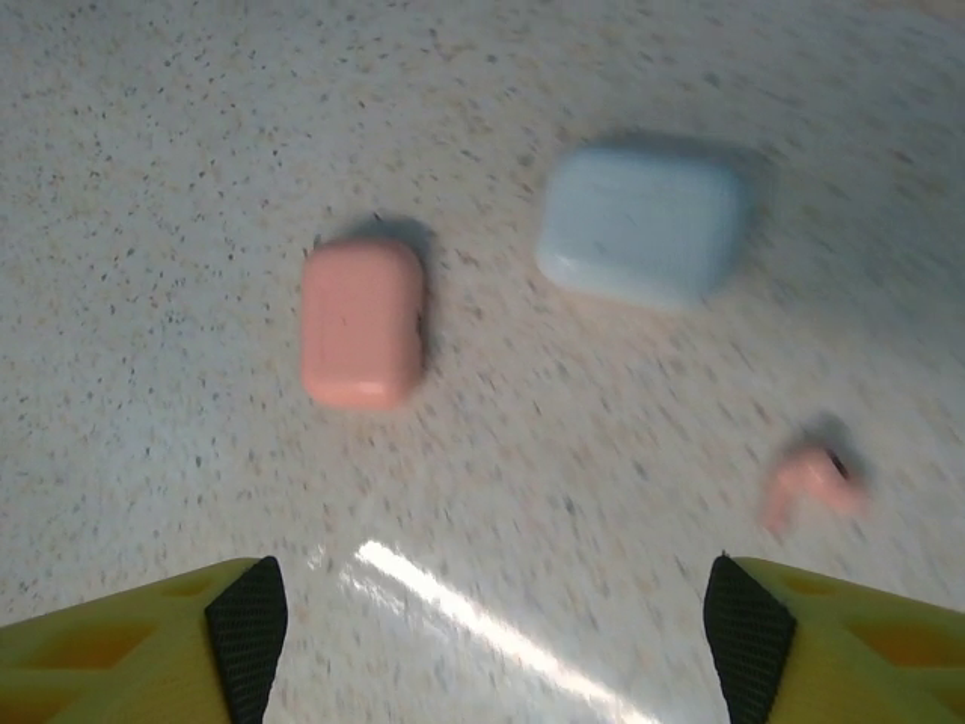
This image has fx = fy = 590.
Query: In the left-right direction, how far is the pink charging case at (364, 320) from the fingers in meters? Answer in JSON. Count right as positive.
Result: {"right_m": -0.042}
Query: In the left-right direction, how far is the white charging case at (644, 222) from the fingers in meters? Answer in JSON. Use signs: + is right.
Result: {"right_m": 0.044}
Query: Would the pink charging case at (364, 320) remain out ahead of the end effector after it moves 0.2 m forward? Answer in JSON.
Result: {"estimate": false}
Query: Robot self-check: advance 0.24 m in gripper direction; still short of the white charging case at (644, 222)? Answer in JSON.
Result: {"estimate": false}
